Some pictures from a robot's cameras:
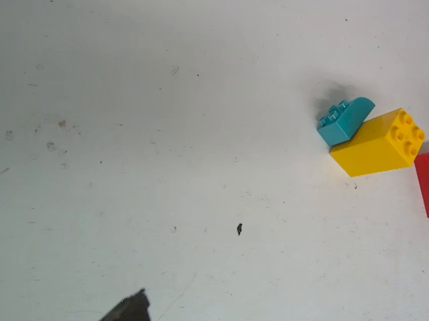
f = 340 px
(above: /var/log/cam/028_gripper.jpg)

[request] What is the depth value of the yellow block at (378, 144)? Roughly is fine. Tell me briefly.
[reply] The depth is 243 mm.
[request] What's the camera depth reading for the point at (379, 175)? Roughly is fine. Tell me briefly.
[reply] I'd say 319 mm.
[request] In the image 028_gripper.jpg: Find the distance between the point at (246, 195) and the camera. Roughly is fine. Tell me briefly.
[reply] 281 mm or so.
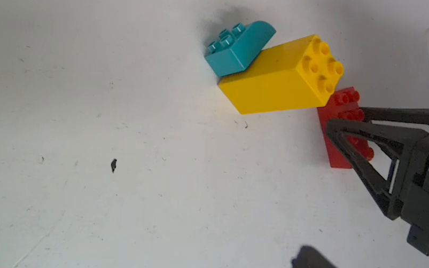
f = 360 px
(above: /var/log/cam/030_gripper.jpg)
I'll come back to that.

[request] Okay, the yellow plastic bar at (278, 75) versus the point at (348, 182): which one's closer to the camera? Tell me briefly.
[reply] The closer one is the yellow plastic bar at (278, 75).
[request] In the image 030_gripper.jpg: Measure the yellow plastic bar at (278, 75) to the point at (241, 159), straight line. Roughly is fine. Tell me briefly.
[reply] Roughly 84 mm in a straight line.
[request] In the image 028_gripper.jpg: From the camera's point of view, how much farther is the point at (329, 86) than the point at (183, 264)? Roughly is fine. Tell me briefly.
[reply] Roughly 54 mm farther from the camera.
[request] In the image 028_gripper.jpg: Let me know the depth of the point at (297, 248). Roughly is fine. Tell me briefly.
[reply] Roughly 286 mm from the viewpoint.
